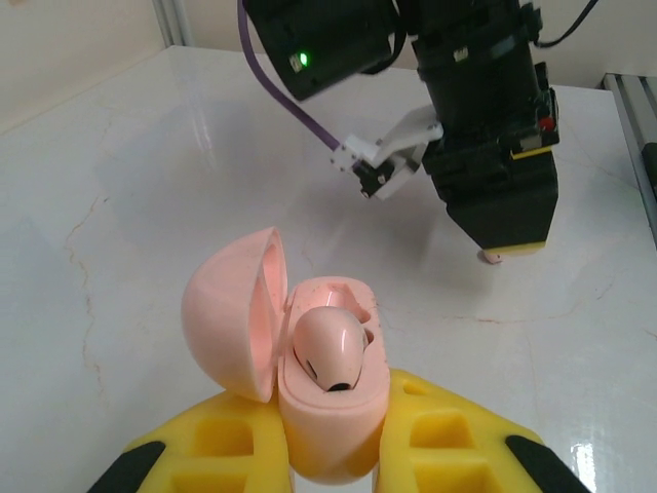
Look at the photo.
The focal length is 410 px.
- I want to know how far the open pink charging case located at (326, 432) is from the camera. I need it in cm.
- About 6.6 cm.
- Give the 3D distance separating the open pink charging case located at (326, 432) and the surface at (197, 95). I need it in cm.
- About 58.2 cm.
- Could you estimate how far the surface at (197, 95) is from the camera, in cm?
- About 56.2 cm.
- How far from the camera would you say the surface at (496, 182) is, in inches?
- About 8.9 in.
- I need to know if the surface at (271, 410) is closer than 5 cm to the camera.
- Nope.
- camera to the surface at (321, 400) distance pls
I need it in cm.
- About 6.6 cm.
